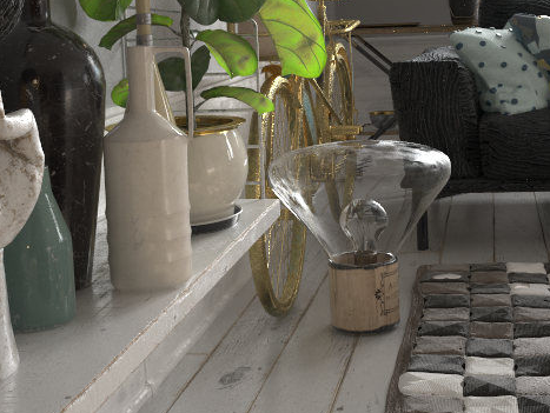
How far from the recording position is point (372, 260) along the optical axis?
242 centimetres

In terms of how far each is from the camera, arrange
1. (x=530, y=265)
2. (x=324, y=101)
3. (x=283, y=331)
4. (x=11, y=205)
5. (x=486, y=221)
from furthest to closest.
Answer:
(x=486, y=221) > (x=324, y=101) > (x=530, y=265) > (x=283, y=331) > (x=11, y=205)

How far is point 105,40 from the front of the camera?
177 centimetres

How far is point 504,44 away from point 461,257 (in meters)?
0.70

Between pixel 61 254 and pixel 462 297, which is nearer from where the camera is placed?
pixel 61 254

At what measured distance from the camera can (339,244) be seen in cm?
240

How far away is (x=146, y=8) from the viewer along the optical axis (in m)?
1.56

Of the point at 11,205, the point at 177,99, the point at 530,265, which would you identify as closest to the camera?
the point at 11,205

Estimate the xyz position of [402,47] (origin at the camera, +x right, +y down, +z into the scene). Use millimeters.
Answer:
(585, -728, 4737)

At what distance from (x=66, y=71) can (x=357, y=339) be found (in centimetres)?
124

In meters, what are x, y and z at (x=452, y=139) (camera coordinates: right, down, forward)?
(0.54, -0.20, 3.13)

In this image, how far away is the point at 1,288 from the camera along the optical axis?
1168 millimetres

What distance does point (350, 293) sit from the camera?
2.44m

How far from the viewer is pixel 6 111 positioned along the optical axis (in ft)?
4.56

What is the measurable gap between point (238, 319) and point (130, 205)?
125 cm

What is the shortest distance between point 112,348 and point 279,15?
84 cm

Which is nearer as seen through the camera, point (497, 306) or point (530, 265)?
point (497, 306)

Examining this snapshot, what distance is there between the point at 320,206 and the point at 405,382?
433 mm

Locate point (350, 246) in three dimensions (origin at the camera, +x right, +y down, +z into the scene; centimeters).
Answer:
(17, 9, 239)

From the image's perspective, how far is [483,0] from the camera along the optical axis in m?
3.62

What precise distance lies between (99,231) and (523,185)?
62.8 inches

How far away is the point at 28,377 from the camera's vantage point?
3.84 ft

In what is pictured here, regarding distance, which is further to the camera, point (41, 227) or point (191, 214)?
point (191, 214)
